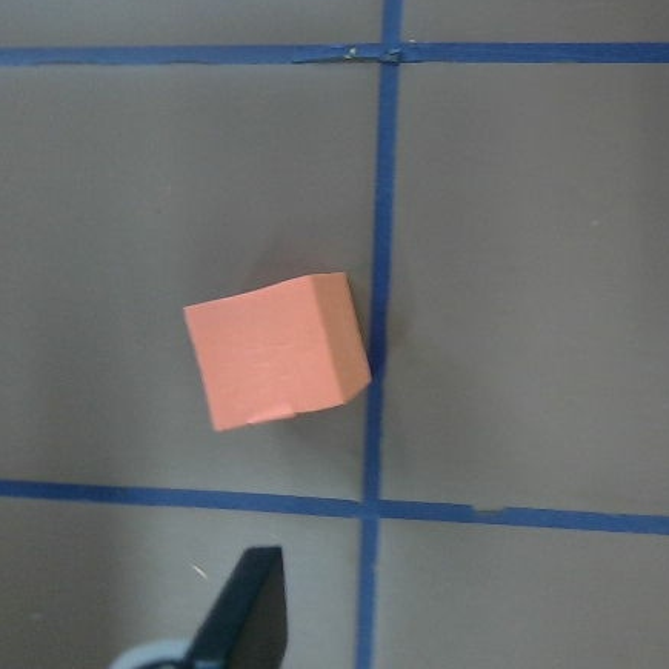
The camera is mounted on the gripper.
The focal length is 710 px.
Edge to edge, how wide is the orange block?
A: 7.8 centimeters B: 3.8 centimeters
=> A
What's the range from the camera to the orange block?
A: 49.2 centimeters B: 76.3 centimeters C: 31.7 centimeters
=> C
